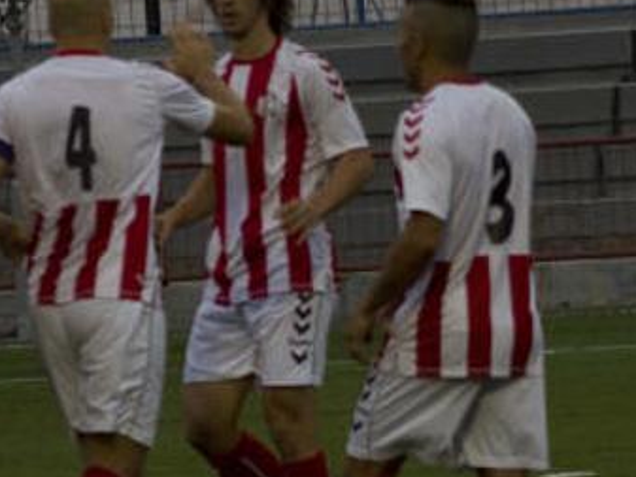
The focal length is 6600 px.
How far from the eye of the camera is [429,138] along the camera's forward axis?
1738cm

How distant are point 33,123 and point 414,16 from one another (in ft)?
5.30

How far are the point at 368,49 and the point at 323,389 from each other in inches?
732

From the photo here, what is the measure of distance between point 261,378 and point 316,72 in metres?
1.00

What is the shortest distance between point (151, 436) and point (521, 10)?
39438mm

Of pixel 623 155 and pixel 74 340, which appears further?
pixel 623 155

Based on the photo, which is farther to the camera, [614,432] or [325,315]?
[614,432]

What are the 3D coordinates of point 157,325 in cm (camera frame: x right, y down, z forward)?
(-47, 25, 1928)

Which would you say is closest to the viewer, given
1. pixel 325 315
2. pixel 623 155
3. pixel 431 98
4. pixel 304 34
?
pixel 431 98

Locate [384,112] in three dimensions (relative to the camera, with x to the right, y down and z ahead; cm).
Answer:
(56, -107, 5566)

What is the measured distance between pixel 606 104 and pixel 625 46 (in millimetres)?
1495

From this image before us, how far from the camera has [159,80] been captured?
19.0m

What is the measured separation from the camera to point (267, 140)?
21220 mm

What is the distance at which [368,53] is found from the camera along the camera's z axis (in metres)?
57.2

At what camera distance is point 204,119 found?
19.2m

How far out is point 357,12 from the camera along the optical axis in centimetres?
5857

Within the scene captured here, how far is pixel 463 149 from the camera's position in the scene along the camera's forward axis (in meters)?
17.4

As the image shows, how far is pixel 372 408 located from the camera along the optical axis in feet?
58.8

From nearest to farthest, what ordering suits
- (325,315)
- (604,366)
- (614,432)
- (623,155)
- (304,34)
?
(325,315) → (614,432) → (604,366) → (623,155) → (304,34)

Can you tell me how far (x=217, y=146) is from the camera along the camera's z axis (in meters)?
21.3

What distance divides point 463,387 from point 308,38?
4083cm

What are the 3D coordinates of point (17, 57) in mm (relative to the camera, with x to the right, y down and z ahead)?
(-2610, -1576, 57383)

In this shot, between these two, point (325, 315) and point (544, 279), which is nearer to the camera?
point (325, 315)
